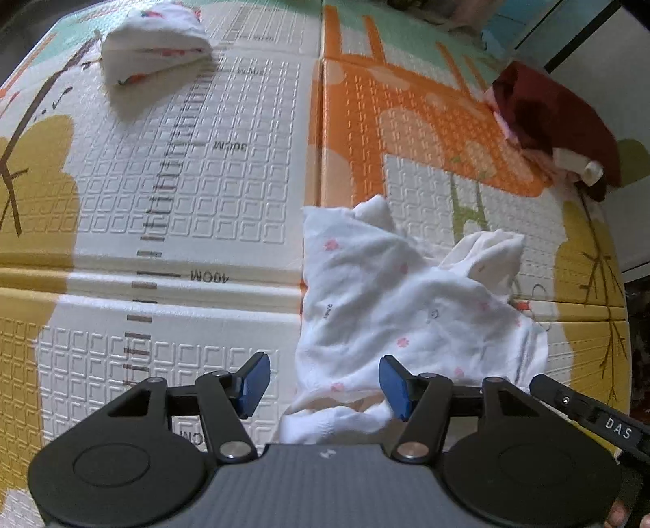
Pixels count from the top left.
In this picture, how far from the camera is the white garment at <406, 301>? [cm] No need to be exact. The estimated depth of the white garment at <406, 301> from the camera is 19 cm.
In this picture, how far from the camera is the play mat at <228, 171>? [cm] No need to be exact. The estimated depth of the play mat at <228, 171> from the camera is 22 cm.
In this picture, how far from the camera is pixel <430, 314>? [cm] No need to be exact. The estimated depth of pixel <430, 314> from the camera is 20 cm.
In this picture, how far from the camera is pixel <485, 316>? [cm] No need to be exact. The estimated depth of pixel <485, 316> from the camera is 21 cm.
In this picture, how far from the camera is pixel <321, 37>? [cm] No need to be exact. The estimated depth of pixel <321, 37> from the camera is 31 cm.
In this picture, how far from the camera is pixel <122, 379>? [cm] No need to be exact. The estimated depth of pixel <122, 379> from the camera is 16 cm.
